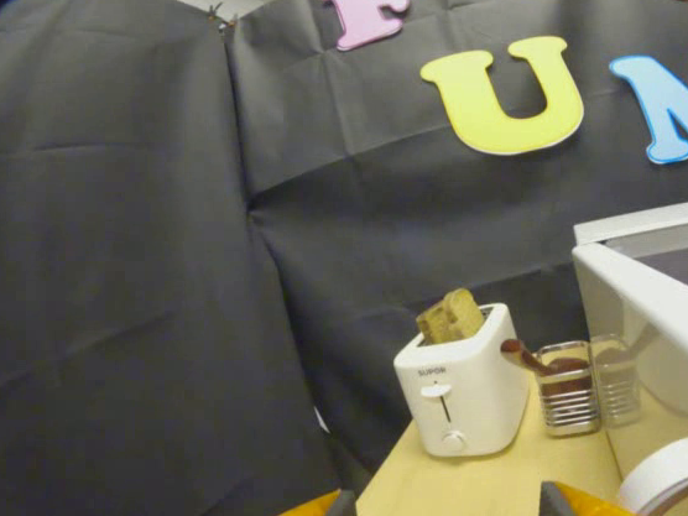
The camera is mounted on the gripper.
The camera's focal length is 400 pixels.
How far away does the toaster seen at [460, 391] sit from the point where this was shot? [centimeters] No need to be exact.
Maybe 43 centimeters.
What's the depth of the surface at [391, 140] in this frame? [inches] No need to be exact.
Somewhere near 33 inches.
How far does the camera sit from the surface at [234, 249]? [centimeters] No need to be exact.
About 84 centimeters from the camera.
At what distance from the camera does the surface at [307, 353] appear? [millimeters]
Depth: 933 millimeters.
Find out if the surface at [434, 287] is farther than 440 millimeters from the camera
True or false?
True.
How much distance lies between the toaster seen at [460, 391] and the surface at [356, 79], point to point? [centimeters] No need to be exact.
Roughly 84 centimeters.
